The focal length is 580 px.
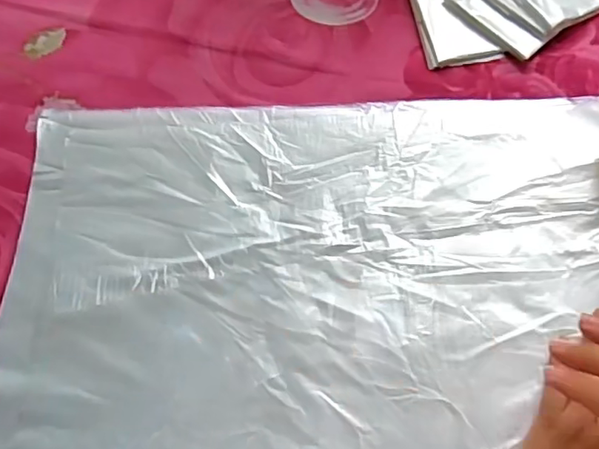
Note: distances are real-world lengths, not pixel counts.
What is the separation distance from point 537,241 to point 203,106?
0.885ft

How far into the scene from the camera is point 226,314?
1.296ft

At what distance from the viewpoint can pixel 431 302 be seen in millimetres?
372

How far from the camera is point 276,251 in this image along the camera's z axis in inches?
15.90

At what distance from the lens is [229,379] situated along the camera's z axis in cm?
38.0

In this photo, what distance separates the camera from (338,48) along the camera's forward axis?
18.16 inches

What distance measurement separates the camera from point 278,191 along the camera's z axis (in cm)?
42.0

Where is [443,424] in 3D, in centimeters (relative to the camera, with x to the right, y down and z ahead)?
(8.9, 12.1, 35.1)

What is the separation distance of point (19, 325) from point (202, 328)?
122 millimetres

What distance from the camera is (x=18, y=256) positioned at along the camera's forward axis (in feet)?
1.412

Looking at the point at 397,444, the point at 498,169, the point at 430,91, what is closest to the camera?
the point at 397,444

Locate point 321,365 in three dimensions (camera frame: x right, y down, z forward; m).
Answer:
(0.016, 0.089, 0.374)

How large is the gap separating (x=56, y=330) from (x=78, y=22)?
10.21 inches

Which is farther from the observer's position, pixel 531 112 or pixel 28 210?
pixel 28 210

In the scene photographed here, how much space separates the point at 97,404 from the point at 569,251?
1.045ft

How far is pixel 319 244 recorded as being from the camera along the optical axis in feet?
1.312

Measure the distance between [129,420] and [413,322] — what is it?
18.4 centimetres

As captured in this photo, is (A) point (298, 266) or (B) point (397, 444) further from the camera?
(A) point (298, 266)

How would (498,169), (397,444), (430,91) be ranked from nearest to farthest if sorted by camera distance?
(397,444)
(498,169)
(430,91)

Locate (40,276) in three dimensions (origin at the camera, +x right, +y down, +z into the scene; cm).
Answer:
(-17.1, 3.3, 42.2)

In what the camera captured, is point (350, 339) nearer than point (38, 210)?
Yes

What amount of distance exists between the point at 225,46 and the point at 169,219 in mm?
152

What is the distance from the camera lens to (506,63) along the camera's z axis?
428 mm
